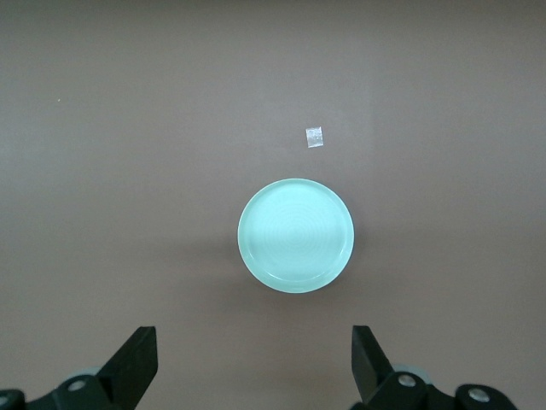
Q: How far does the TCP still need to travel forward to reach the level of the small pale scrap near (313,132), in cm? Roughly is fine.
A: Around 37 cm.
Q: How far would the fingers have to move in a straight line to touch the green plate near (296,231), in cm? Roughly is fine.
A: Around 37 cm.
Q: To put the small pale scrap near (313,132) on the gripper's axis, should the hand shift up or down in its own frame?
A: Up.
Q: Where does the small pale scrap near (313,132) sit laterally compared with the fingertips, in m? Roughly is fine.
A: 0.07 m right.
